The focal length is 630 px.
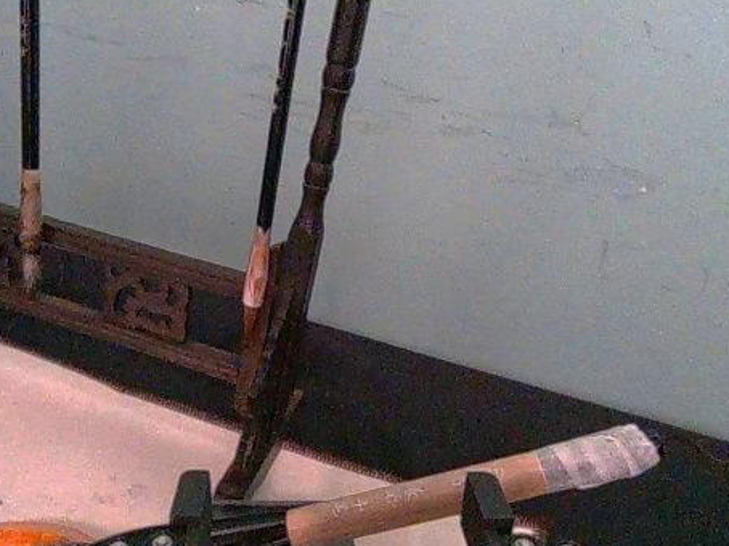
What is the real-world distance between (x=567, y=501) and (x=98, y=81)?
431 millimetres

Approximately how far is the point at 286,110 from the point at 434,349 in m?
0.273

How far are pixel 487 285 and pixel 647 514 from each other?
174mm

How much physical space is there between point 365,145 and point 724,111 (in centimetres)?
21.6

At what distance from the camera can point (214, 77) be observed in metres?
0.448

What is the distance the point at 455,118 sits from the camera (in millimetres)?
422

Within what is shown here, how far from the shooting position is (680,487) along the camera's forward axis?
386 millimetres

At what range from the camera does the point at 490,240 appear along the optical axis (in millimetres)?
446

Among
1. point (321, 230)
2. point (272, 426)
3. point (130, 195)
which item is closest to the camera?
point (321, 230)

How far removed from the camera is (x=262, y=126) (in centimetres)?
45.3

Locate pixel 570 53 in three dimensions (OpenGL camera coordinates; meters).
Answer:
(0.123, 0.132, -0.395)

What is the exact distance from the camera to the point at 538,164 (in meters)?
0.422

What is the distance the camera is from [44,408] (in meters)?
0.332

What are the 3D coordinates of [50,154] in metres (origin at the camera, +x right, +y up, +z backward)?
(-0.257, 0.097, -0.499)

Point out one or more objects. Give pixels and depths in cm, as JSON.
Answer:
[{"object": "brush", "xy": [410, 497], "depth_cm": 19.8}]

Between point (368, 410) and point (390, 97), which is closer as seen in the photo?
point (368, 410)

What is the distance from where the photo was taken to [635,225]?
1.388ft
